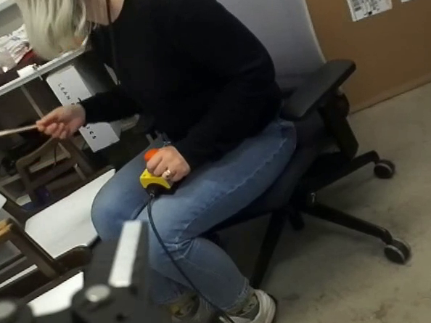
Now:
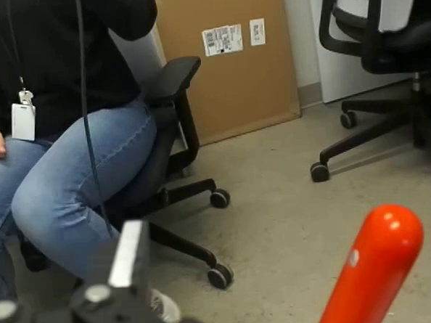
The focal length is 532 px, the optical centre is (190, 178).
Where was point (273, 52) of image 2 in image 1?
[427, 5]
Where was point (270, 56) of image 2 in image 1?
[423, 10]
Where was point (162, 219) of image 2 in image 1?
[325, 194]
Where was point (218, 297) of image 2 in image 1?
[397, 272]
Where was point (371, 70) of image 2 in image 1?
out of view
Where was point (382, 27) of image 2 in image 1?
out of view
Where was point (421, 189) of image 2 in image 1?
out of view
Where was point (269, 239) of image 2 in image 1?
out of view
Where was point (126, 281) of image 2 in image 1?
on the gripper
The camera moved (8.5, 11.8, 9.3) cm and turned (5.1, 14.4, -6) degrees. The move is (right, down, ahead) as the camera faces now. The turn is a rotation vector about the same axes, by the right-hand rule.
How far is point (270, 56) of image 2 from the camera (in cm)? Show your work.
Match in image 1: (423, 10)
Lens distortion: small
With the camera's turn undone = (423, 10) rotated by (-5.1, -14.4, 6) degrees = (286, 87)
Disparity in y = 87 − 56 = 31 px
Pixels from centre = 87 − 178 = -91 px
Depth = (focal length × move down − pixels from centre × move ahead) ÷ disparity = (532 × 11.8 − (-91) × 9.3) ÷ 31 = (6277.6 − (-846.3)) ÷ 31 = 7123.9 ÷ 31 = 229.8 cm
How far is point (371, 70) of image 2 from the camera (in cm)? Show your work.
Match in image 1: out of view, so can't triangulate
Depth by eye ≈ 157.3 cm
